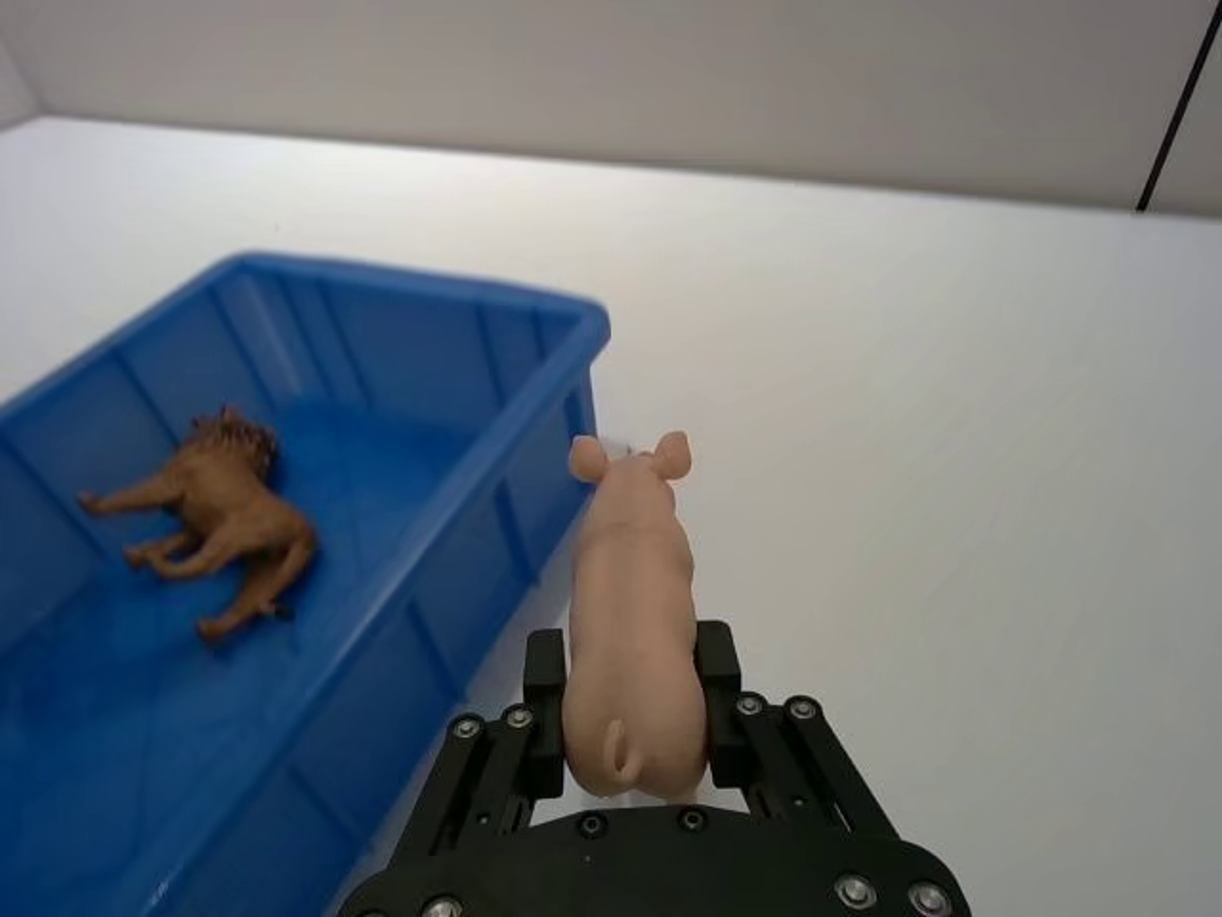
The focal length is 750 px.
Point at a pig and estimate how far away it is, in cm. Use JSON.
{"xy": [627, 556], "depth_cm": 16.9}
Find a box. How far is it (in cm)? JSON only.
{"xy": [443, 287], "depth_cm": 27.9}
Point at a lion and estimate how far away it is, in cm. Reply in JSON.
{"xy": [216, 512], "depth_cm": 26.3}
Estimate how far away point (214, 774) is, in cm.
14.8
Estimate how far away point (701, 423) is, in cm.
31.7
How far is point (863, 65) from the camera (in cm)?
41.7
